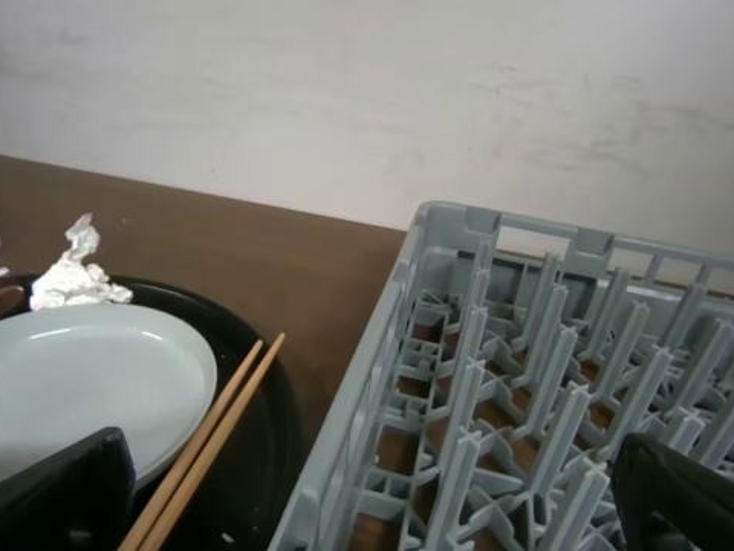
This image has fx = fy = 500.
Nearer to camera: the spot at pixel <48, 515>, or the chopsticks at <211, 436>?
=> spot at pixel <48, 515>
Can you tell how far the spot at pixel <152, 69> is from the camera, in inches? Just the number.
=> 24.0
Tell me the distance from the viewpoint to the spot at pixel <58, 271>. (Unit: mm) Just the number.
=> 391
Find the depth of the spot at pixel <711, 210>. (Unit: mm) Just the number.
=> 549
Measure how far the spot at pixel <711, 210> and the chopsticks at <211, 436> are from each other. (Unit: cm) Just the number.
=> 56.7
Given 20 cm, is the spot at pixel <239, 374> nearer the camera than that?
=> No.
